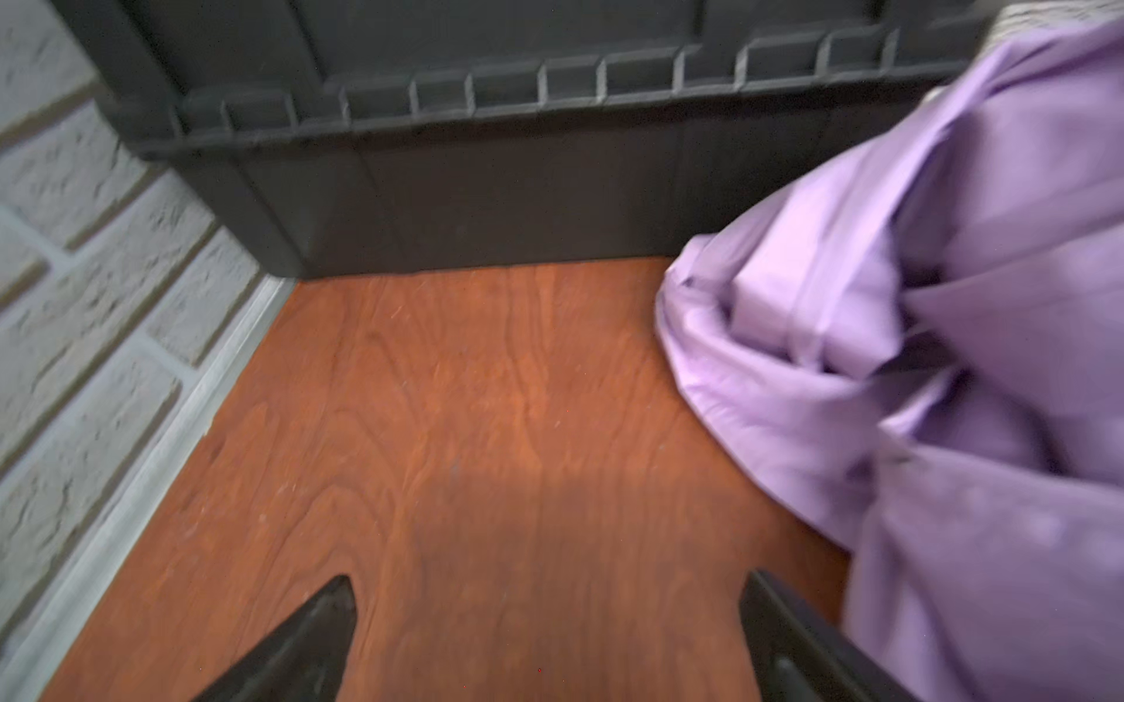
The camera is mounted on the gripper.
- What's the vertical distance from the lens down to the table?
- approximately 176 mm
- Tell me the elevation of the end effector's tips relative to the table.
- approximately 70 mm
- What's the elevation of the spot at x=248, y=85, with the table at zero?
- approximately 122 mm
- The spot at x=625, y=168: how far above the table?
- approximately 66 mm
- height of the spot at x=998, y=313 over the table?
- approximately 92 mm
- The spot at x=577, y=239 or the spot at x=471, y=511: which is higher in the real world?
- the spot at x=577, y=239
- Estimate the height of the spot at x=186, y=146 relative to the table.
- approximately 104 mm
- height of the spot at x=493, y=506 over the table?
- approximately 0 mm
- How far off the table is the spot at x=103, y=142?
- approximately 103 mm
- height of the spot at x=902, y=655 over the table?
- approximately 30 mm
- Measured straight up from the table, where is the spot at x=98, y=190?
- approximately 89 mm
